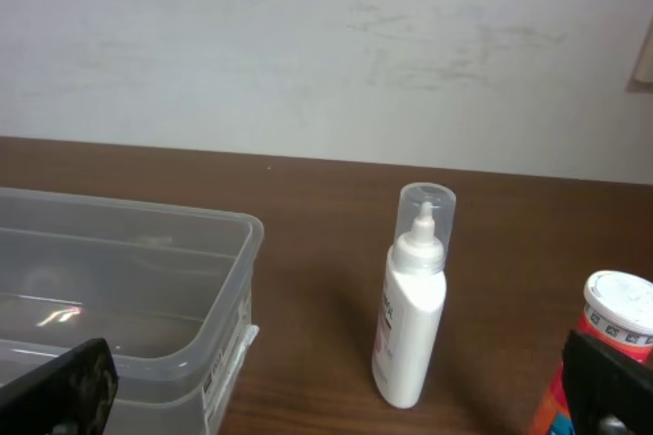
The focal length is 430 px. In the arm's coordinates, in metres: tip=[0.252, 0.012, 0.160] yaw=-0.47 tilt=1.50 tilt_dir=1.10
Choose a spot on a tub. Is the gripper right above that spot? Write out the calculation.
Tub: at (153, 319)
Where the gripper would land: below the image
Gap right in the image ≈ -0.126 m
Gap up in the image ≈ 0.185 m
Image right, in the arm's axes = (cos(yaw), sin(yaw)) = (cos(-0.47), sin(-0.47)) = (0.892, -0.453)
Image up, in the arm's axes = (-sin(yaw), cos(yaw)) = (0.453, 0.892)
Move = gap right × image right + gap up × image up = -0.126 × (0.892, -0.453) + 0.185 × (0.453, 0.892) = (-0.029, 0.222) m
Goal = tip + move = (0.252, 0.012) + (-0.029, 0.222) = (0.223, 0.234) m
Distance to move = √((-0.029)² + 0.222²) = 0.224 m
Lined up (within 0.02 m)? 0.224 ≥ 0.02, so no
